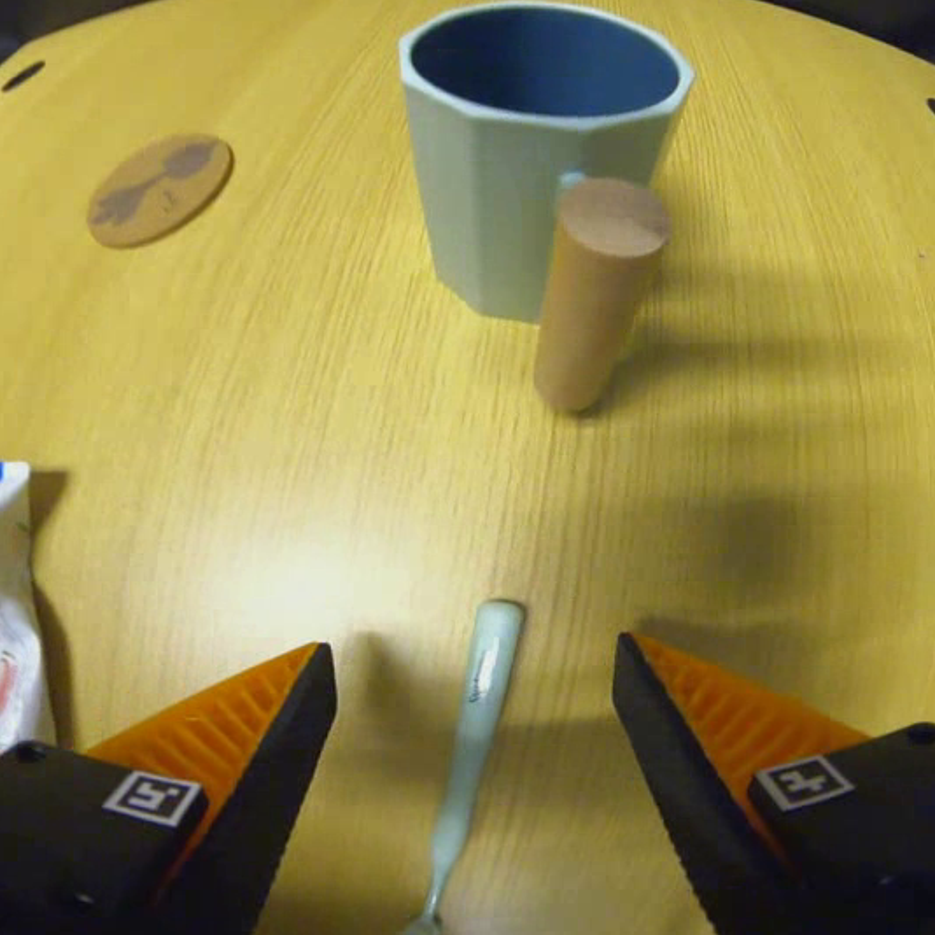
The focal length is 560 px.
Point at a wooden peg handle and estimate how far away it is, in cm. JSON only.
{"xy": [610, 239], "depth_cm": 9.4}
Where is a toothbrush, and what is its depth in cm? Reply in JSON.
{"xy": [501, 615], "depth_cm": 15.5}
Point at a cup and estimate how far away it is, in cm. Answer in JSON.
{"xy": [547, 86], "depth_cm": 16.1}
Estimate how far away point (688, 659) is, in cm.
12.4
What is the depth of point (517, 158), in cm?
11.7
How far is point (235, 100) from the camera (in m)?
0.256
